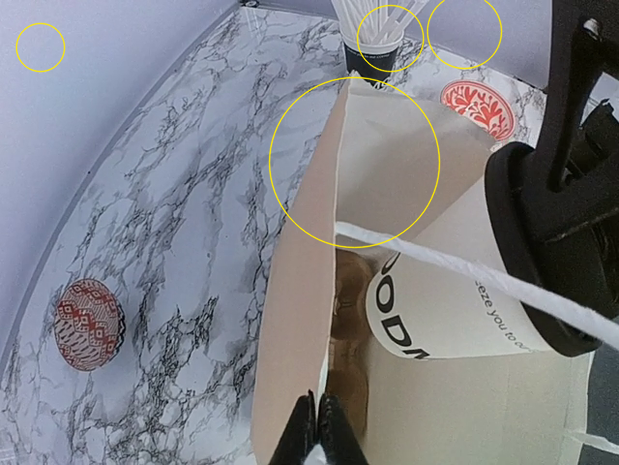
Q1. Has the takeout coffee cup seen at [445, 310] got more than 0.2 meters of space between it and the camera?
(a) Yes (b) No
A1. b

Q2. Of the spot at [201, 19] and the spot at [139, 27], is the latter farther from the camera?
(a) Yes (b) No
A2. b

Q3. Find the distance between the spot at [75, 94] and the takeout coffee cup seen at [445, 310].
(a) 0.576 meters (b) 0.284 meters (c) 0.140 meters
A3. a

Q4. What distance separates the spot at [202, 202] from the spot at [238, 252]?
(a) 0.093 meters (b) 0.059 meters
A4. a

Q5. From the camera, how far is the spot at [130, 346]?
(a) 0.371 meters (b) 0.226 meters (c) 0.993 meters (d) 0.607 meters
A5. a

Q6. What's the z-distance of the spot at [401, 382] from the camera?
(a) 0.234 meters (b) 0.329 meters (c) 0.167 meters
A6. b

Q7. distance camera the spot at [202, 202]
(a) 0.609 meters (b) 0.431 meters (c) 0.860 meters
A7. b

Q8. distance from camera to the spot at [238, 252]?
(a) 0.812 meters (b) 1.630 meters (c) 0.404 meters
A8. c

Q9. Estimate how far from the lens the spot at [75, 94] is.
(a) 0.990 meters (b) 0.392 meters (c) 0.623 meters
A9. b

